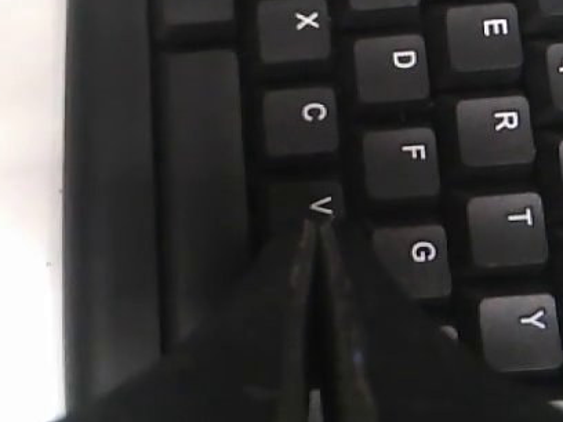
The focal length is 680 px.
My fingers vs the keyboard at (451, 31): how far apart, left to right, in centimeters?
2.8 centimeters to the right
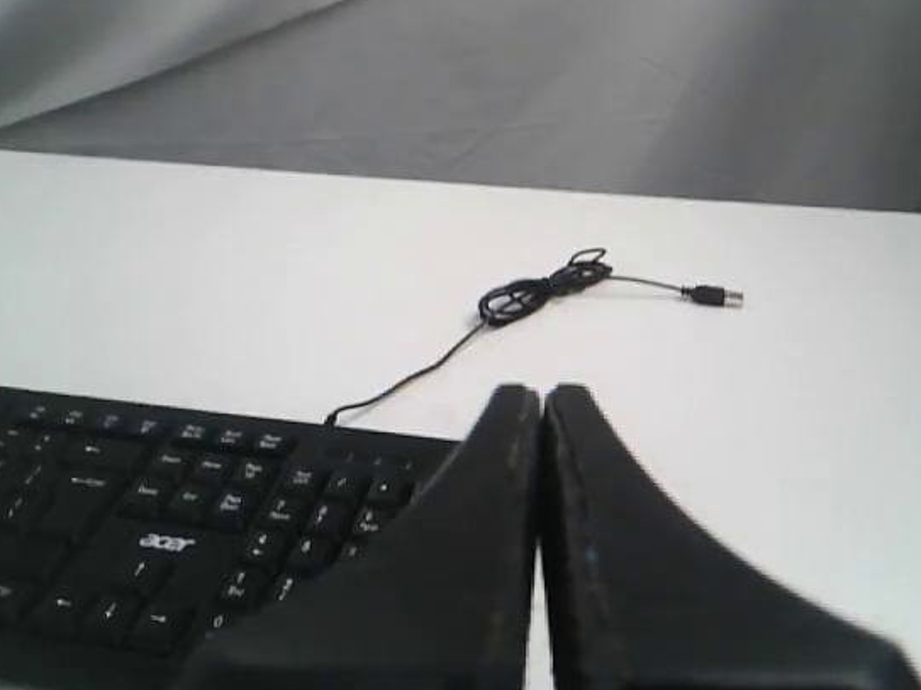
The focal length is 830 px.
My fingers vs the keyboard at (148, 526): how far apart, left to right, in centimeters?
15.3 centimeters to the left
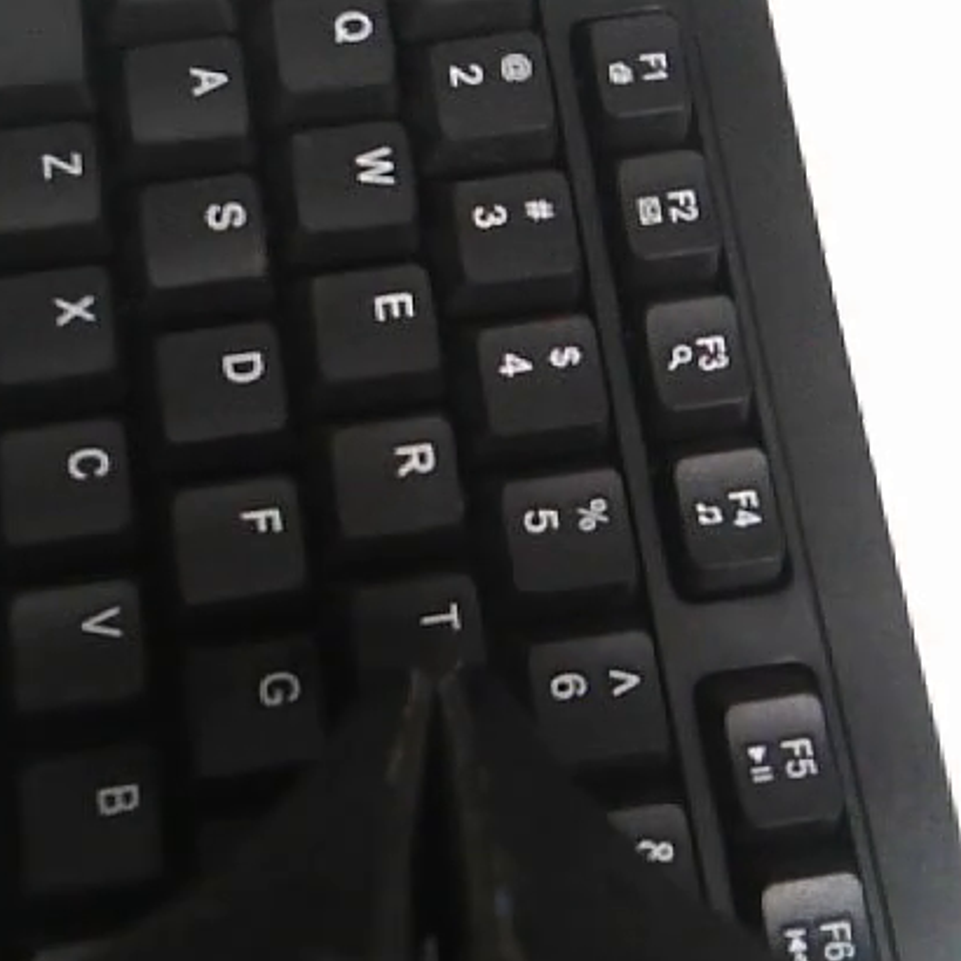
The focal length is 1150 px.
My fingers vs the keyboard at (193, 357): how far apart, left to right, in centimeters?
2.8 centimeters to the left
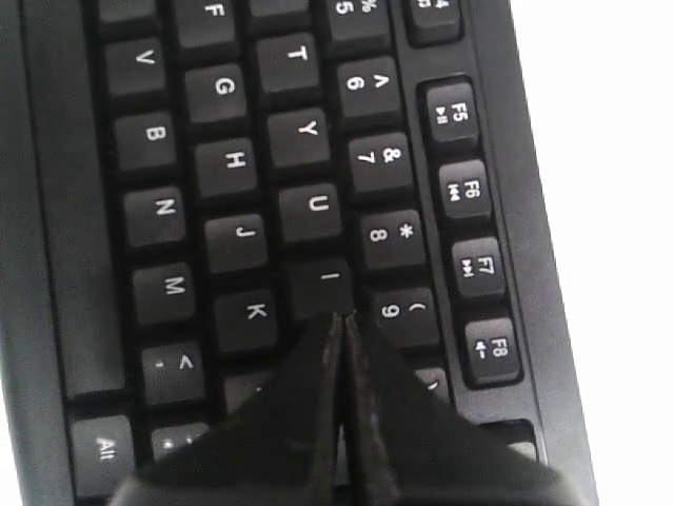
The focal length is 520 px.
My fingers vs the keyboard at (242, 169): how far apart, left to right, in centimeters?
2.4 centimeters to the left
